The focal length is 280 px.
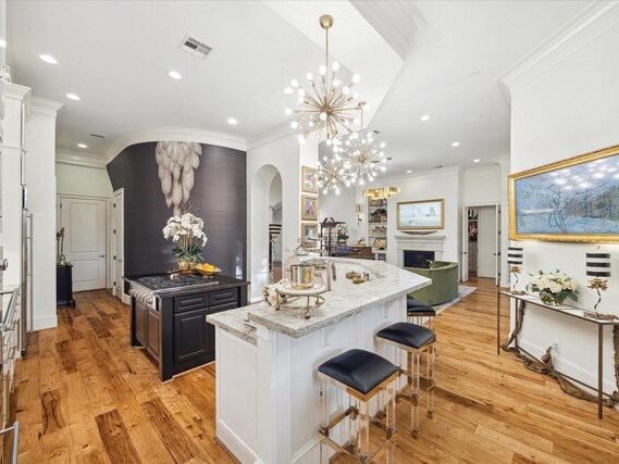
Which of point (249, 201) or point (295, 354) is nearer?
point (295, 354)

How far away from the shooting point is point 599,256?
2260mm

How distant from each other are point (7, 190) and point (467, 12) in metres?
4.89

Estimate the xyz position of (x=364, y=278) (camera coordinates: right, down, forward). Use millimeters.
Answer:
(533, 447, 2627)

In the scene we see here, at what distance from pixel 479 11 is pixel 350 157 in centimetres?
260

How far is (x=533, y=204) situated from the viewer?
3043 mm

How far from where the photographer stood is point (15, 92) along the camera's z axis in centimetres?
326

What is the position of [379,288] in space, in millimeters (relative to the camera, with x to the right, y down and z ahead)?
(554, 448, 2176)

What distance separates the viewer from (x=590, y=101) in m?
2.44

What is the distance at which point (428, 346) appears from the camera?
2.08 meters

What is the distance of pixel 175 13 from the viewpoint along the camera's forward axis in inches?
92.8

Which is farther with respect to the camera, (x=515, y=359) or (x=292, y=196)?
(x=292, y=196)

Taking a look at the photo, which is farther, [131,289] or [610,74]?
[131,289]

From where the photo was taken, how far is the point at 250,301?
222 inches

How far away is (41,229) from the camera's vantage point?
4.15m

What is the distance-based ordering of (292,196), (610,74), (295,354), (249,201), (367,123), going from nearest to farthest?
(295,354) < (610,74) < (367,123) < (292,196) < (249,201)

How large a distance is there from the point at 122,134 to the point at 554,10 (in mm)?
6458

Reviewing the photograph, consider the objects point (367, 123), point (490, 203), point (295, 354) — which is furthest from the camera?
point (490, 203)

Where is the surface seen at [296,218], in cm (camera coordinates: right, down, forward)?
(-23, -23, 488)

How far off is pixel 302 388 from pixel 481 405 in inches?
68.7

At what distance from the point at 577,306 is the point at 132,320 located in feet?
16.0

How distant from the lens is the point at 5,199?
10.2 feet

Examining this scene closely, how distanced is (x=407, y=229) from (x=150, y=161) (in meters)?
7.33
